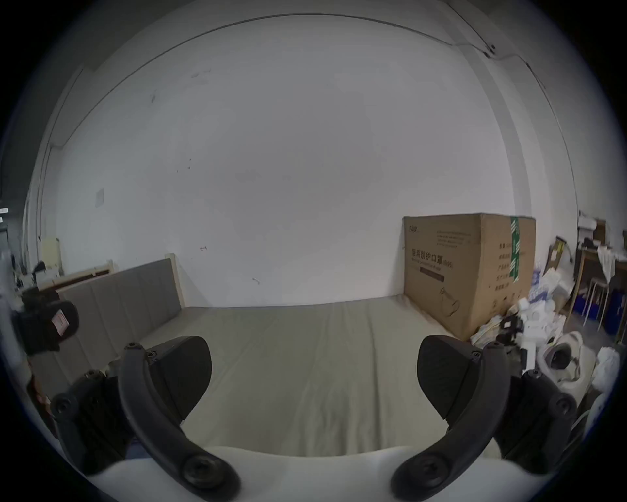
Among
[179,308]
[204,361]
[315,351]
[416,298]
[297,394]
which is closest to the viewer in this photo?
[204,361]

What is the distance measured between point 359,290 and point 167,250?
51.66 inches

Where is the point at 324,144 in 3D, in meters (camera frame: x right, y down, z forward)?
(0.063, -0.617, 0.960)

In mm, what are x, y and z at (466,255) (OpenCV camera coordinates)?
(571, 14, 537)

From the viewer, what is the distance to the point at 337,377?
481 millimetres

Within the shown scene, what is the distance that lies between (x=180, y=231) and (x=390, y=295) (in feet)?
4.69

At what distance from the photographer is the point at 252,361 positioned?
0.57 m

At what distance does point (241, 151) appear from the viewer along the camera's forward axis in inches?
37.76

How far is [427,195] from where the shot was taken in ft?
3.29

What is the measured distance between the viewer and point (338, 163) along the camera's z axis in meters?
0.98

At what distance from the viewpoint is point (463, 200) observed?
39.20 inches

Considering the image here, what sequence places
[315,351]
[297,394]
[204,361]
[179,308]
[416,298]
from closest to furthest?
1. [204,361]
2. [297,394]
3. [315,351]
4. [416,298]
5. [179,308]

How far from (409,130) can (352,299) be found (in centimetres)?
115.6

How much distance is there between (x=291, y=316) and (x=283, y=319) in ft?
0.16

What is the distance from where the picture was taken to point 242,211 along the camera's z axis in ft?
3.32

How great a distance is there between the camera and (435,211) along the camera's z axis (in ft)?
3.33

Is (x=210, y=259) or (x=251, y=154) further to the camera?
(x=210, y=259)

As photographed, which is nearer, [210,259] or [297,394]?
[297,394]

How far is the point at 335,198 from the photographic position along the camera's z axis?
39.83 inches

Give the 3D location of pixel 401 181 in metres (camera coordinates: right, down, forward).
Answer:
(0.537, -0.423, 0.993)

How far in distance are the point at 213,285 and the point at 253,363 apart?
693 mm

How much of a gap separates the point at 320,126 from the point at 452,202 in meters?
0.99

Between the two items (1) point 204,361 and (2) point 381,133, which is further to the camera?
(2) point 381,133
